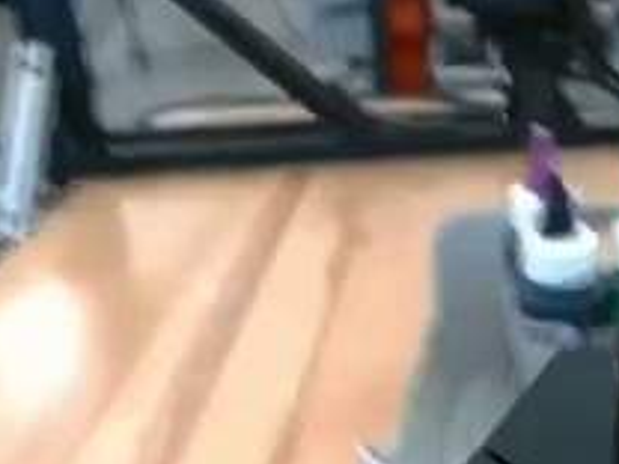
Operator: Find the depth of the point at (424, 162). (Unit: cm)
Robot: Roughly 73.6 cm
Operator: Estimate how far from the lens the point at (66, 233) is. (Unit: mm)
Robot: Roughly 687 mm
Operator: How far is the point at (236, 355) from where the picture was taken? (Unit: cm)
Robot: Roughly 50.3 cm
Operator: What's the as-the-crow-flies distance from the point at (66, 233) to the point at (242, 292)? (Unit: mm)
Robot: Roughly 172 mm
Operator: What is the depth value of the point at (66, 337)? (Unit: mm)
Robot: Roughly 548 mm
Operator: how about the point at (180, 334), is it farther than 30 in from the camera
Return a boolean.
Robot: False
